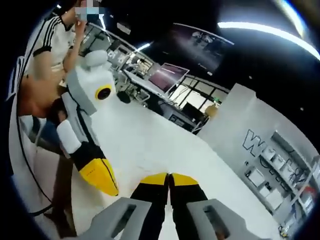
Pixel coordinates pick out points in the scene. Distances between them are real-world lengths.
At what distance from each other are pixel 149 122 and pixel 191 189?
455 millimetres

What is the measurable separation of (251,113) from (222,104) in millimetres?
941

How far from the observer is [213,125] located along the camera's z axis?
8.735 ft

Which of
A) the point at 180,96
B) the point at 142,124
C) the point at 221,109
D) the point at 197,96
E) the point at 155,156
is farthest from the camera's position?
the point at 180,96

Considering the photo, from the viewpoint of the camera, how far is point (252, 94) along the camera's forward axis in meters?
2.052

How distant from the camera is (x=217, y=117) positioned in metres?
2.653

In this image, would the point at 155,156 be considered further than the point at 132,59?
No

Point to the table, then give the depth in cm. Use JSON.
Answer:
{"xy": [150, 145], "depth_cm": 33.1}

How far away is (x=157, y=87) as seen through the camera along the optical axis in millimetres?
734

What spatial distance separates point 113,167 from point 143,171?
0.224 ft

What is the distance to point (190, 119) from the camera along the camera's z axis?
274.9 cm

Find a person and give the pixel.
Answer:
(44, 54)

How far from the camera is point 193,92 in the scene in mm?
4265

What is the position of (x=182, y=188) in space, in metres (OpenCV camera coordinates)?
(0.019, 0.058, 0.077)

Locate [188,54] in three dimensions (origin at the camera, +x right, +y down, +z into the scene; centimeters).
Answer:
(18.6, -45.7, 62.0)

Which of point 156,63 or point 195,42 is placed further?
point 156,63

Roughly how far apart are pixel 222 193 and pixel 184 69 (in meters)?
0.740

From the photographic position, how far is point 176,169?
29.6cm

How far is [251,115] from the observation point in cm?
208.7
